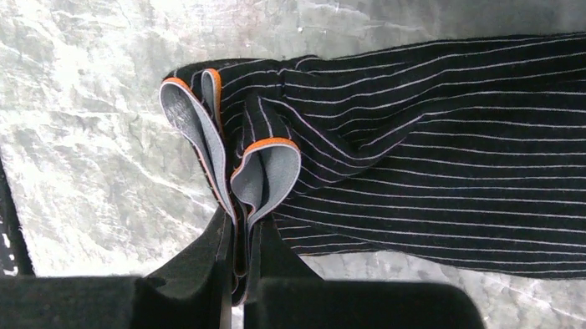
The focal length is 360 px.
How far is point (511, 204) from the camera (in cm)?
13.7
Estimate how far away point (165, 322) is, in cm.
4.1
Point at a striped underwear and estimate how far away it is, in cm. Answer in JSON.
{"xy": [420, 150], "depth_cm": 13.3}
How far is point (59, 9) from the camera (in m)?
0.151
